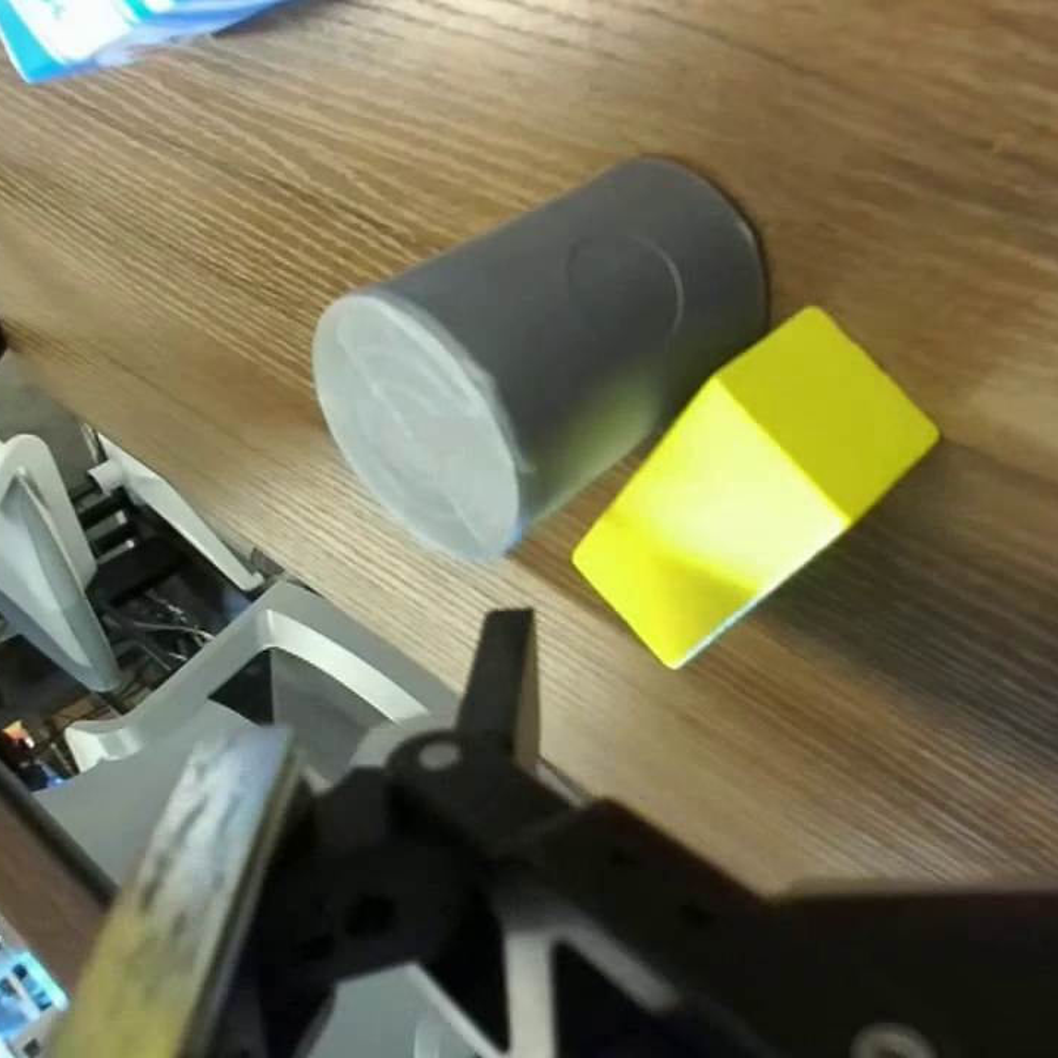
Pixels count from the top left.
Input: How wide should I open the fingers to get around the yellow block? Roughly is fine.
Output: 3 cm.
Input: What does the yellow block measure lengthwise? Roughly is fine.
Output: 6 cm.
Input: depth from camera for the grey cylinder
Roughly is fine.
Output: 15 cm.
